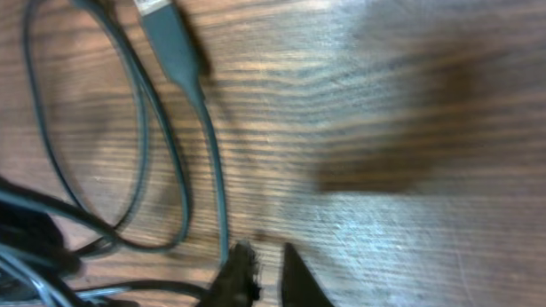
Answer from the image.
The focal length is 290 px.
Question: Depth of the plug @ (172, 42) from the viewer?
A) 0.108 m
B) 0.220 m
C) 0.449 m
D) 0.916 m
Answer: A

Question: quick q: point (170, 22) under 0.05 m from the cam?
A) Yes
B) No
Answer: B

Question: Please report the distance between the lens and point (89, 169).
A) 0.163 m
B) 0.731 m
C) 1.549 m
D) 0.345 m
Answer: A

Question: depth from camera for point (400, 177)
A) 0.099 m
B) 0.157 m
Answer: A

